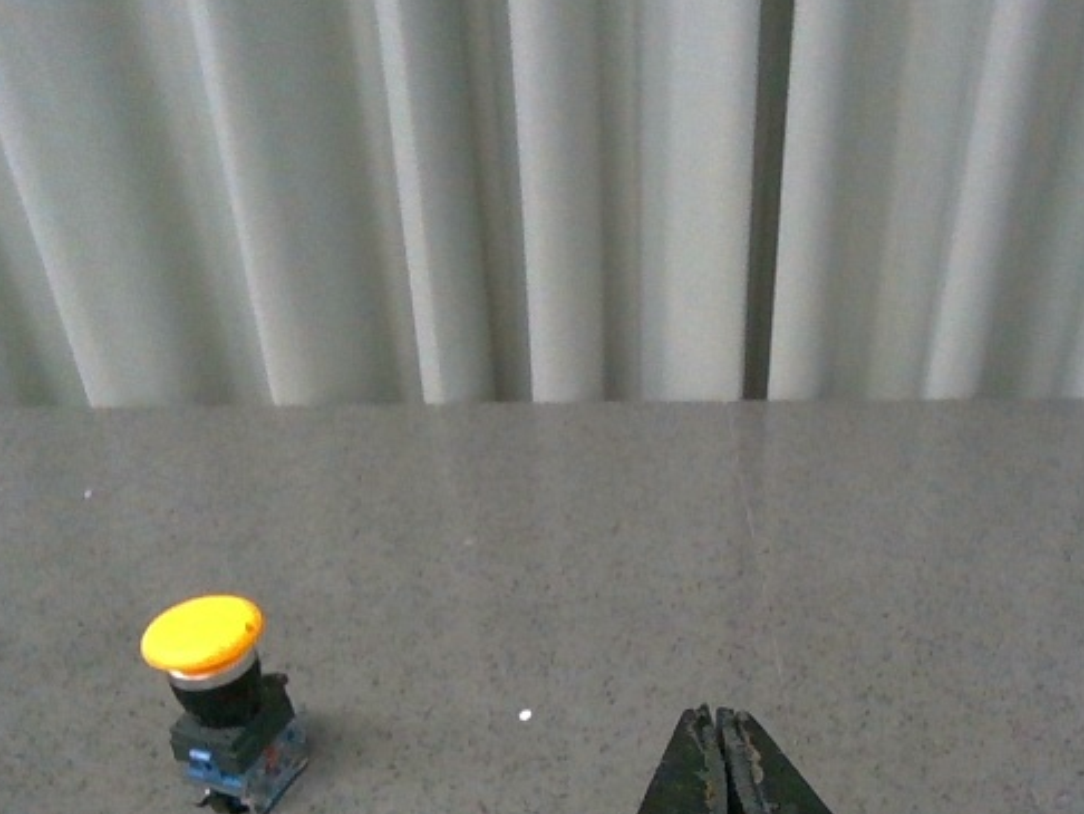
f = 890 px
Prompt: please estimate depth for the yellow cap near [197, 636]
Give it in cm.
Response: ~30.0 centimeters

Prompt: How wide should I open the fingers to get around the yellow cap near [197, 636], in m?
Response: ~0.038 meters

